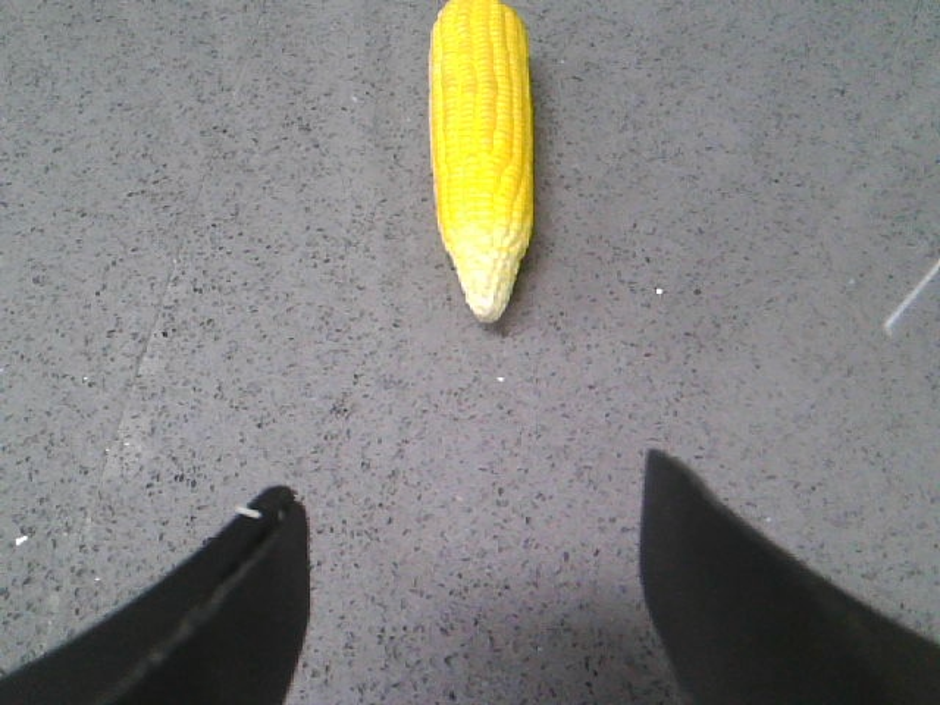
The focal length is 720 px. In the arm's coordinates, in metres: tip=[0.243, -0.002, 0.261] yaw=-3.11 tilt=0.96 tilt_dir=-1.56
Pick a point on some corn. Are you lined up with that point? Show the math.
Corn: pixel (481, 96)
Where the gripper would land if it went straight down: (474, 689)
Gap right in the picture ~ 0.007 m
Gap up in the picture ~ 0.236 m
Picture right, in the arm's axes = (cos(yaw), sin(yaw)) = (cos(-3.11), sin(-3.11)) = (-1.000, -0.032)
Picture up, in the arm's axes = (-sin(yaw), cos(yaw)) = (0.032, -1.000)
Move = gap right * picture right + gap up * picture up = 0.007 * (-1.000, -0.032) + 0.236 * (0.032, -1.000) = (0.001, -0.236) m
Target = tip + move = (0.243, -0.002) + (0.001, -0.236) = (0.244, -0.238) m
Length of the move = sqrt(0.001**2 + (-0.236)**2) = 0.236 m
Lined up (within 0.02 m)? 0.236 >= 0.02, so no
